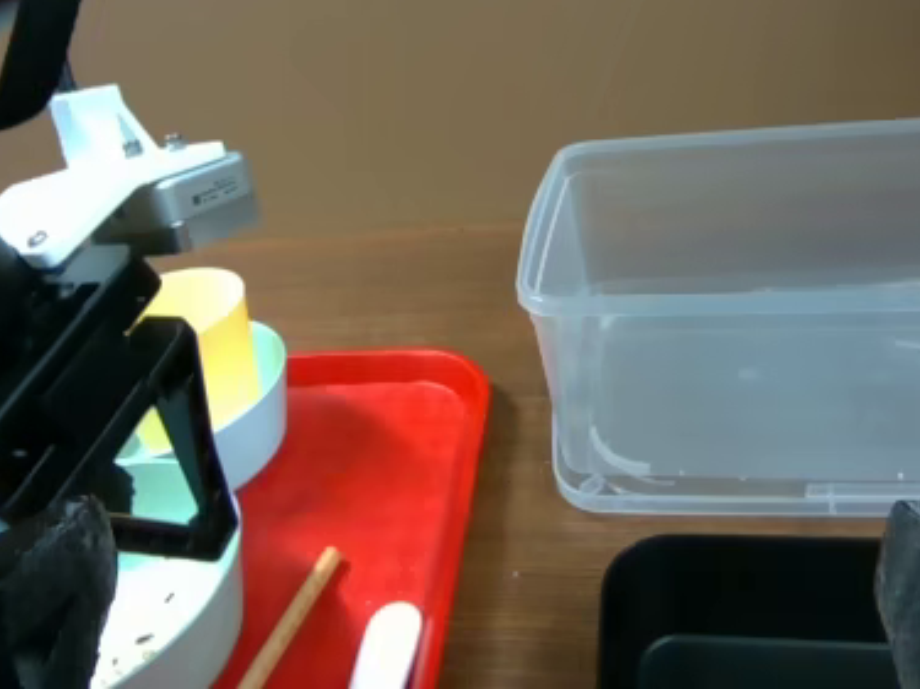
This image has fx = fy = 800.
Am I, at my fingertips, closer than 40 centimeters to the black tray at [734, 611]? Yes.
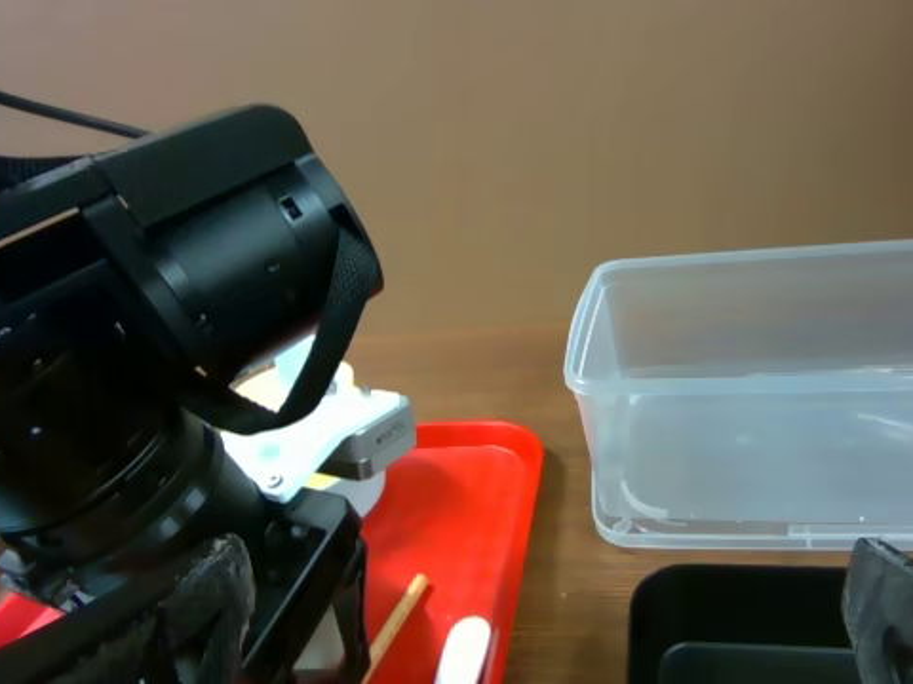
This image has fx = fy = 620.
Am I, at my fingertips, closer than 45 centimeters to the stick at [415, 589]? Yes.
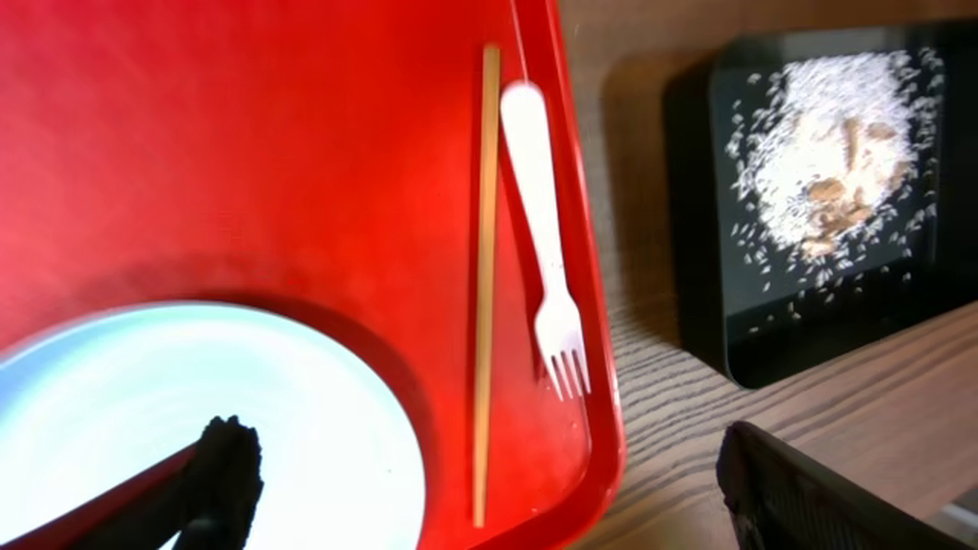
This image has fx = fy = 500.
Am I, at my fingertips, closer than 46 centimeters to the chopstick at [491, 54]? Yes.
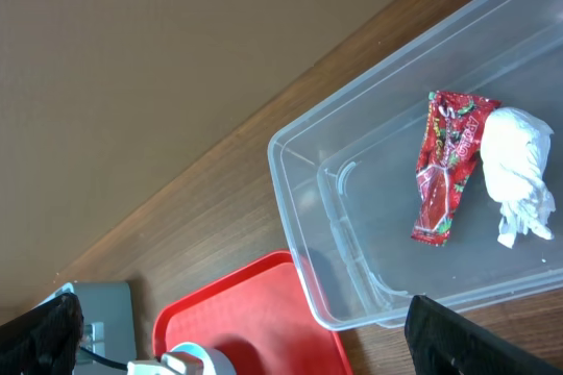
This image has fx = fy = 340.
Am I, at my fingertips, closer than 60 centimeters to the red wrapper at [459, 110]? Yes.
